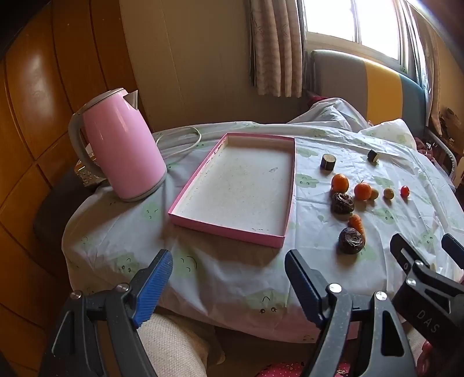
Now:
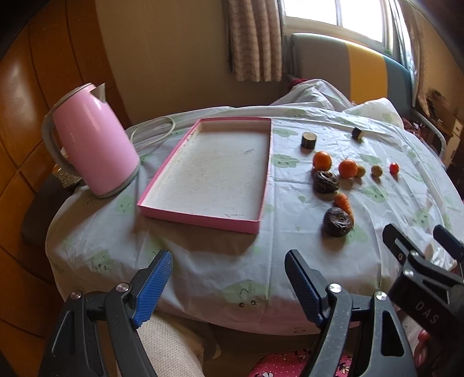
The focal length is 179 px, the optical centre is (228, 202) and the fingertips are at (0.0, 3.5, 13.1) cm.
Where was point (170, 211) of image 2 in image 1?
[200, 222]
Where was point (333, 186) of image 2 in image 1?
[348, 207]
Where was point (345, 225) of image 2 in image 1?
[358, 244]
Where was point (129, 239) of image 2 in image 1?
[157, 245]
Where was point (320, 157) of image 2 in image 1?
[339, 180]
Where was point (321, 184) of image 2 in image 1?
[338, 205]
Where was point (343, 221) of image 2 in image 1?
[356, 240]
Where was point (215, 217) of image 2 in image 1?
[243, 231]
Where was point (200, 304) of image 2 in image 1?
[224, 309]
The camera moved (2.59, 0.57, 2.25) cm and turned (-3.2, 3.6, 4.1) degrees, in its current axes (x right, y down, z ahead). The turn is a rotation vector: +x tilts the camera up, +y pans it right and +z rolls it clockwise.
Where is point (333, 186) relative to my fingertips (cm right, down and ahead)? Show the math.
Match in image 1: (348, 207)
Lens distortion: too large to triangulate
Depth by eye ≈ 25.3 cm
Right of the camera ≈ 17.0 cm
Down from the camera ≈ -2.7 cm
From the fingertips = (right, down, depth) - fingertips = (17.0, -2.7, 25.3) - (0.0, 3.5, 13.1) = (17.0, -6.2, 12.2) cm
Between the fingers? no
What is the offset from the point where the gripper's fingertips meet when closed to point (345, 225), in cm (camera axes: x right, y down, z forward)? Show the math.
Match in image 1: (358, 244)
Lens distortion: too large to triangulate
Depth by eye ≈ 20.0 cm
Right of the camera ≈ 15.7 cm
Down from the camera ≈ 3.1 cm
From the fingertips = (right, down, depth) - fingertips = (15.7, 3.1, 20.0) - (0.0, 3.5, 13.1) = (15.7, -0.4, 6.9) cm
Between the fingers? no
